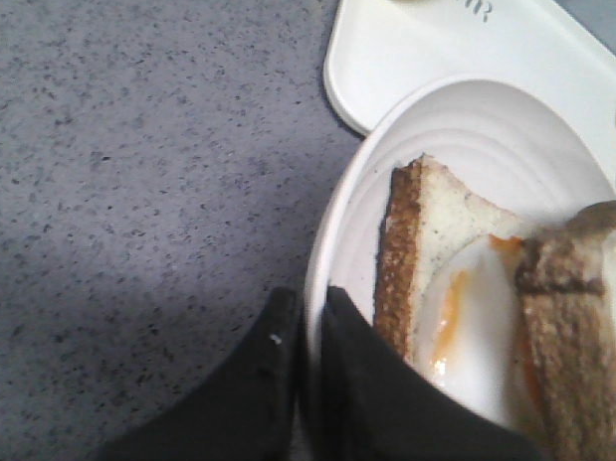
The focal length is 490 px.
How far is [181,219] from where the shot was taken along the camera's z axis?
0.692 ft

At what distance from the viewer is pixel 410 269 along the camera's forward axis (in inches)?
6.93

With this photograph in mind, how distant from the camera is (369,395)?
0.240 feet

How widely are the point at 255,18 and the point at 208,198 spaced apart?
4.60 inches

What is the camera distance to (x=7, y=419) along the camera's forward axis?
0.161m

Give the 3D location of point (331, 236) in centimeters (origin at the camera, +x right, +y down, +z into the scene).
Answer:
(0.6, 0.2, 12.1)

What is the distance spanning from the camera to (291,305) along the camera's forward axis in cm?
11.3

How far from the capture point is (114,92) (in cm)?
21.3

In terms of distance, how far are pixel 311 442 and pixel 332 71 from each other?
0.697ft

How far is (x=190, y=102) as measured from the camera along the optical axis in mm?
231

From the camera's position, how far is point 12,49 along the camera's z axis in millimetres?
195

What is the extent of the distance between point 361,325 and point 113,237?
13.0 centimetres

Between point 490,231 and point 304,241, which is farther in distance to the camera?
point 304,241

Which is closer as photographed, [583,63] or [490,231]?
[490,231]

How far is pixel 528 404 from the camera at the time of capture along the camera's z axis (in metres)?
0.195

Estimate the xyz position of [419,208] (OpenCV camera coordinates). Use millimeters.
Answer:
(40, -8, 177)

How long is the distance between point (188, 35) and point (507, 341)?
205mm

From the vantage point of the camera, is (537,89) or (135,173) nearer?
(135,173)

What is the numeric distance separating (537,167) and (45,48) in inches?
8.51

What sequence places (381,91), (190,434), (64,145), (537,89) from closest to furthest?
(190,434), (64,145), (381,91), (537,89)

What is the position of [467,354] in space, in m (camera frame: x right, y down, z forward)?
(0.061, 0.047, 0.191)

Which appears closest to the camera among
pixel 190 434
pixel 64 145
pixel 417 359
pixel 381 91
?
pixel 190 434

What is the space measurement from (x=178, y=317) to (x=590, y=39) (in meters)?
0.505
